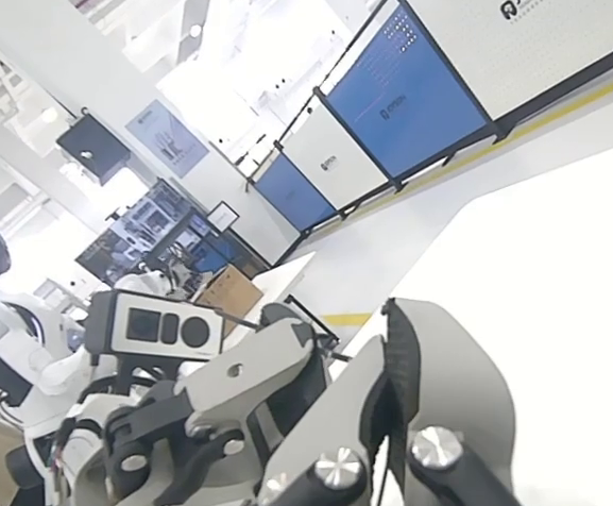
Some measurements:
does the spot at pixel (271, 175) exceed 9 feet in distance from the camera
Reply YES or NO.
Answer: YES
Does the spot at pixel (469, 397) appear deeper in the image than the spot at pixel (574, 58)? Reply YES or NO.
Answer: NO
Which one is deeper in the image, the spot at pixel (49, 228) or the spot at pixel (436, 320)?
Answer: That's the spot at pixel (49, 228).
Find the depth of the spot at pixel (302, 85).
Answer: It's 18.8 feet away.
